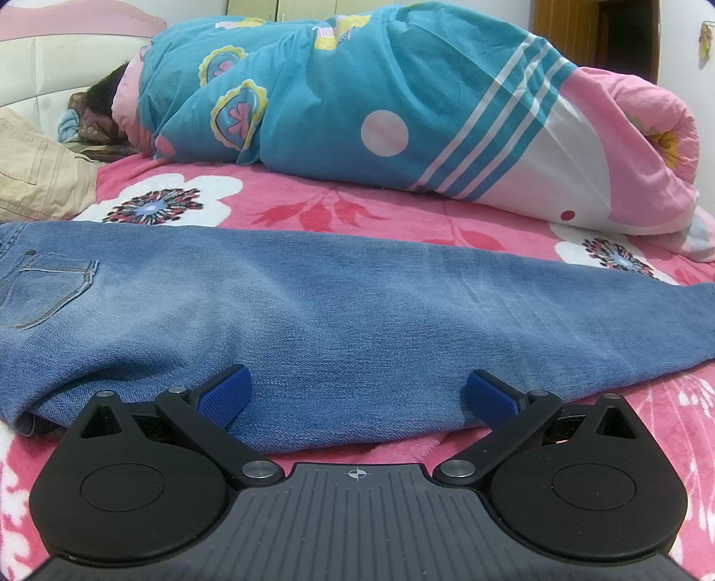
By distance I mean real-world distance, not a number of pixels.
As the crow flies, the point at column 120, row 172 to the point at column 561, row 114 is 65.0 centimeters.
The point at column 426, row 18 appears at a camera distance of 30.9 centimeters.
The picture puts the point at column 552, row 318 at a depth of 21.3 centimeters.
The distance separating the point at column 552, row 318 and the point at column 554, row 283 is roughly 5.7 centimeters.
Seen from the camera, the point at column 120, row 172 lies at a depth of 43.2 centimeters.
